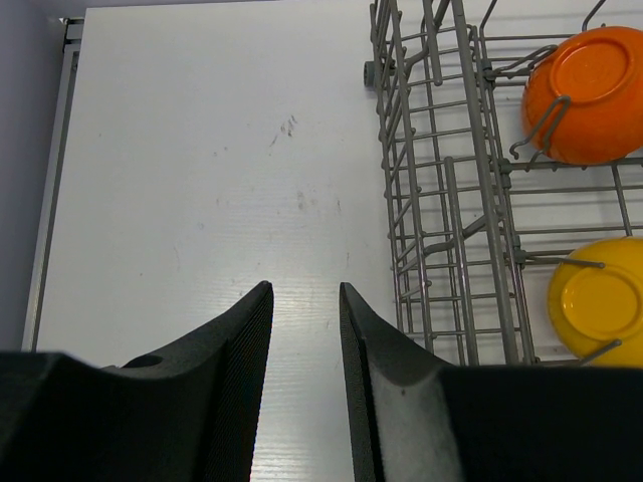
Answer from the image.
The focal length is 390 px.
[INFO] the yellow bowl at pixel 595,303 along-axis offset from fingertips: 64 mm
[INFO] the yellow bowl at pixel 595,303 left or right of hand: Right
